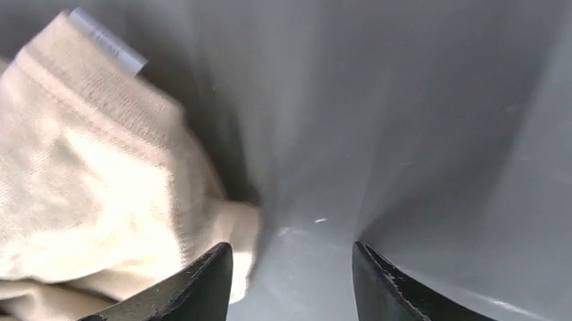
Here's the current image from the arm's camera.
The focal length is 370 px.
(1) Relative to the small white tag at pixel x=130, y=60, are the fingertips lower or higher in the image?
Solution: lower
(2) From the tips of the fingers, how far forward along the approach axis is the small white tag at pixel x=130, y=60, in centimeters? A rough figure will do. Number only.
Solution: 4
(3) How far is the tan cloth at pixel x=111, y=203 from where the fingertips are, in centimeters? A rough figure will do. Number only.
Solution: 7
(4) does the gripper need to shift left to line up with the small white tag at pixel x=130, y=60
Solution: yes
